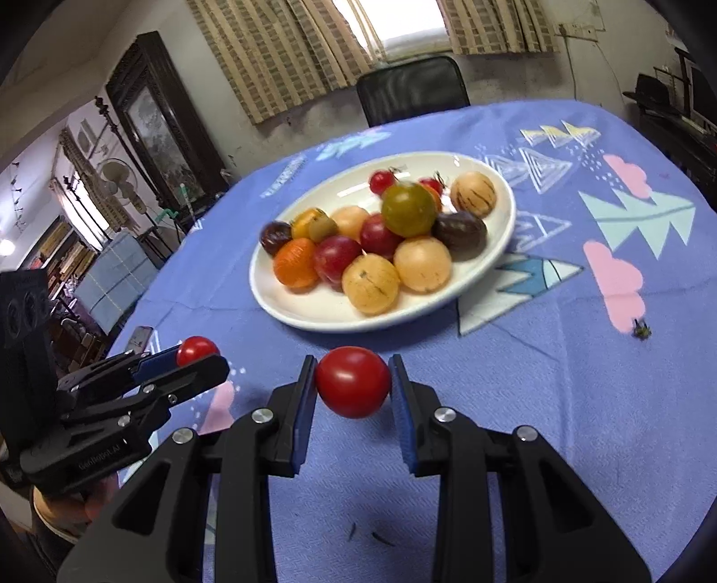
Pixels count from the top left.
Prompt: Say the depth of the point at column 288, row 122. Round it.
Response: The point at column 288, row 122 is at a depth of 1.2 m.

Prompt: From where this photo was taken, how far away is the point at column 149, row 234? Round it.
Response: Looking through the camera, the point at column 149, row 234 is about 2.1 m away.

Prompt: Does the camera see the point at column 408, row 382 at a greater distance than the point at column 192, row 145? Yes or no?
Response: No

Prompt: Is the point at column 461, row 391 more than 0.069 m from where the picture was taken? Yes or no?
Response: Yes

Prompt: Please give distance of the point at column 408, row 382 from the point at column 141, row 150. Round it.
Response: A string stretched from the point at column 408, row 382 to the point at column 141, row 150 would measure 2.1 m.

